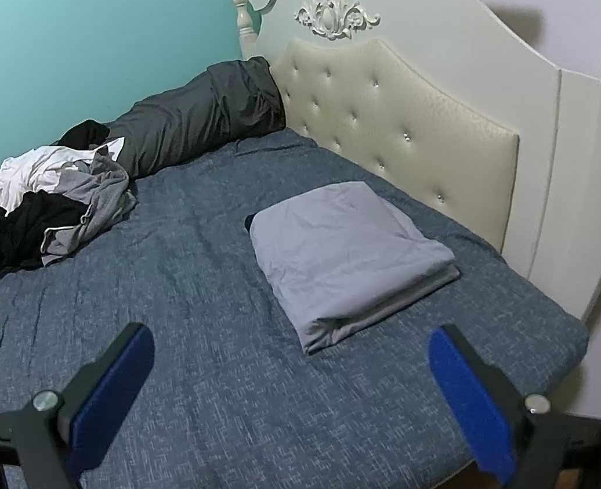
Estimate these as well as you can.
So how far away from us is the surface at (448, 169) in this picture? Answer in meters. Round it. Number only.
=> 0.59
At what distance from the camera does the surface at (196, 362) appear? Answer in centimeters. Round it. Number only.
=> 49
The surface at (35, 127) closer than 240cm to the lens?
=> yes
